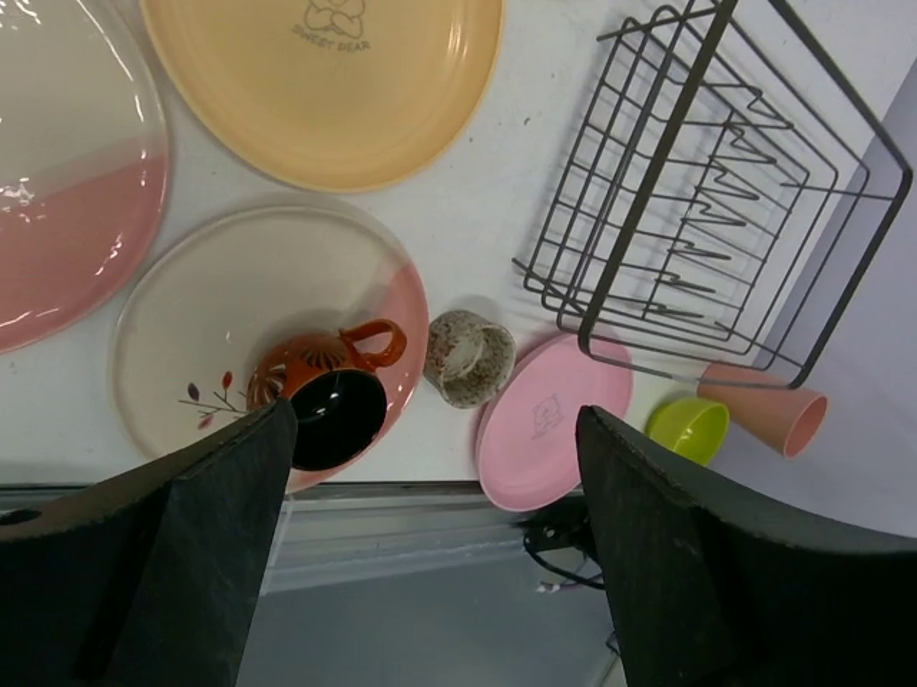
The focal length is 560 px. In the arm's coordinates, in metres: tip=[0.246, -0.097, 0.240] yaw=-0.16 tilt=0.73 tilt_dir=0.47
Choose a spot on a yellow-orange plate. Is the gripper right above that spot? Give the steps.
Yellow-orange plate: at (335, 93)
Going straight down, the gripper lands at: (216, 228)
Offset right in the picture ≈ 0.079 m
Offset up in the picture ≈ 0.067 m
Picture right, in the arm's axes = (cos(yaw), sin(yaw)) = (cos(-0.16), sin(-0.16)) = (0.987, -0.159)
Picture up, in the arm's axes = (-sin(yaw), cos(yaw)) = (0.159, 0.987)
Move = offset right × picture right + offset up × picture up = 0.079 × (0.987, -0.159) + 0.067 × (0.159, 0.987) = (0.089, 0.054) m
Target = tip + move = (0.246, -0.097) + (0.089, 0.054) = (0.335, -0.043) m
Length of the move = √(0.089² + 0.054²) = 0.104 m
Lined up (within 0.02 m)? 0.104 ≥ 0.02, so no
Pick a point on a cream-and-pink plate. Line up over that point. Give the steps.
Cream-and-pink plate: at (265, 275)
Going straight down, the gripper lands at: (216, 228)
Offset right in the picture ≈ 0.025 m
Offset up in the picture ≈ -0.034 m
Picture right, in the arm's axes = (cos(yaw), sin(yaw)) = (cos(-0.16), sin(-0.16)) = (0.987, -0.159)
Picture up, in the arm's axes = (-sin(yaw), cos(yaw)) = (0.159, 0.987)
Move = offset right × picture right + offset up × picture up = 0.025 × (0.987, -0.159) + (-0.034) × (0.159, 0.987) = (0.019, -0.038) m
Target = tip + move = (0.246, -0.097) + (0.019, -0.038) = (0.265, -0.135) m
Length of the move = √(0.019² + (-0.038)²) = 0.042 m
Lined up before the move (within 0.02 m)? 0.042 ≥ 0.02, so no
